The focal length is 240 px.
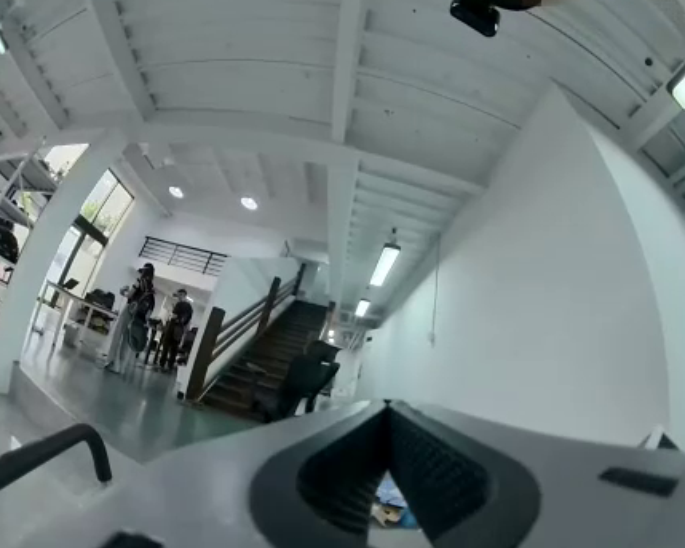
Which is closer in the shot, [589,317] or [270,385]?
[589,317]

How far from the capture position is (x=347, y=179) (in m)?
2.02

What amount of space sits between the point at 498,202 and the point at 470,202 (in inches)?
21.29

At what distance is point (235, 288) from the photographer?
3.40 meters

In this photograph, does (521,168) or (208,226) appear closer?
(521,168)

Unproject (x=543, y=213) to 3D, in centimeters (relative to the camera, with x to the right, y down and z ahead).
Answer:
(102.6, -33.5, 96.3)

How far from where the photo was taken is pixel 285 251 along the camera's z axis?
5075mm

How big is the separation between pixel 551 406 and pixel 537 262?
69.6cm

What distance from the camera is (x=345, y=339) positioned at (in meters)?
5.16

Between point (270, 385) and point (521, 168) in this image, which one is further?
point (270, 385)

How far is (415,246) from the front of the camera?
9.761ft

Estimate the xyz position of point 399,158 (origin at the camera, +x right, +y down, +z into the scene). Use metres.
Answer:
(0.421, -0.906, 1.744)

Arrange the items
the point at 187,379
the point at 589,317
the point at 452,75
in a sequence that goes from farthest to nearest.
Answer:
1. the point at 187,379
2. the point at 452,75
3. the point at 589,317

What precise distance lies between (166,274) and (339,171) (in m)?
5.10

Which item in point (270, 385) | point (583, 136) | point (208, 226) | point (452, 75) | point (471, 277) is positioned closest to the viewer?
point (583, 136)

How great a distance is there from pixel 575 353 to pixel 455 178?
153.9cm

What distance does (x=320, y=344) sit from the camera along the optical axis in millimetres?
1830

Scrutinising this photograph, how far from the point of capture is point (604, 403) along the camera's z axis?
0.43m

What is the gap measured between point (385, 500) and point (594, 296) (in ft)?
4.86

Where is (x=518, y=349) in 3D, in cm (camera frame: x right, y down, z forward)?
(86.5, 37.9, 96.5)

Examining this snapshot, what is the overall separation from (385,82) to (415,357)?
8.362 ft

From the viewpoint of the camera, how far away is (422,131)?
1593 mm

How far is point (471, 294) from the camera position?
5.249ft
